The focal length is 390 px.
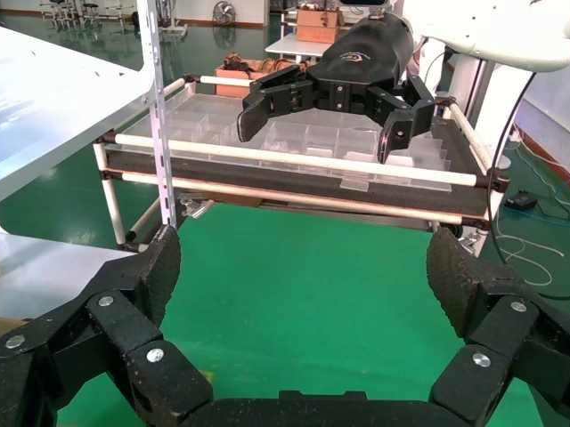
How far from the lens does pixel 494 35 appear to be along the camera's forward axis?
54.6 centimetres

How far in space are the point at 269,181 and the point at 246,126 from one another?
81.3 centimetres

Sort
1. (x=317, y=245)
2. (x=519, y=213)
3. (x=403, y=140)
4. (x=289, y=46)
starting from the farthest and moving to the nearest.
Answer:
1. (x=289, y=46)
2. (x=519, y=213)
3. (x=317, y=245)
4. (x=403, y=140)

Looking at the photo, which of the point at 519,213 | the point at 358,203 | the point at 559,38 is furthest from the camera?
the point at 519,213

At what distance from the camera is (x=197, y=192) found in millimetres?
1167

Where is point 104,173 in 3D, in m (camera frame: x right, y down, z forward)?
(-0.561, -0.123, 1.201)

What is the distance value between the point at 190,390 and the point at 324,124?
136.0 centimetres

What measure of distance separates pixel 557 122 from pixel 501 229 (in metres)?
1.252

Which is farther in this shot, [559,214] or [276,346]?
[559,214]

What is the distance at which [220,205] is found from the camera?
0.889 m

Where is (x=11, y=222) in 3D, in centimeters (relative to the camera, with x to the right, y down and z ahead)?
(-154.3, 5.3, 216.1)

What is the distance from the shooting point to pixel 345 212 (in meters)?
1.143

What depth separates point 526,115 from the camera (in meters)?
3.389

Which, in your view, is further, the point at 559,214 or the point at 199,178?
the point at 559,214

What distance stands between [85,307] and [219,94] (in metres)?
1.845

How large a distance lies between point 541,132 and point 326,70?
3553mm

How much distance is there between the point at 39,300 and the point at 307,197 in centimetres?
68.4

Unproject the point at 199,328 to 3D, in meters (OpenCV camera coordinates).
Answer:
(-0.132, 0.178, 0.595)

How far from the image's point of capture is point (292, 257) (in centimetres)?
75.4

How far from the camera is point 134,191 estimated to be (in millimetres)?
2395

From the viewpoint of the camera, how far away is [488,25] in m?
0.545

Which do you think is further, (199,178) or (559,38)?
(199,178)

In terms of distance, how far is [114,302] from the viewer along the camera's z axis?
106 millimetres
